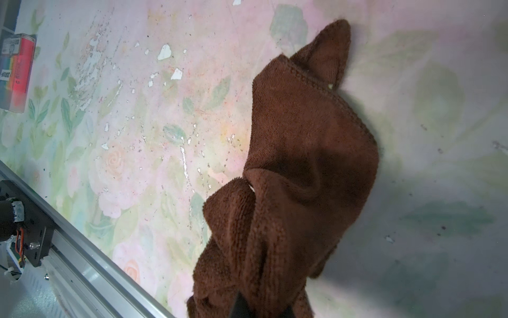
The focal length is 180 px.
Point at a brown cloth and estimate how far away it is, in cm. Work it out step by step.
Location: (293, 161)
Edge pixels: (246, 160), (362, 206)
Size in pixels = √((362 − 246)² + (206 − 160)²) = 125 px
True size ≈ 9.0 cm
Distance from the camera = focal length × true size / size in pixels = 180 × 9.0 / 125 = 13.0 cm
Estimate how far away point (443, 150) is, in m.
0.112
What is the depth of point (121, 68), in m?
0.241
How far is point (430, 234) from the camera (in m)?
0.112
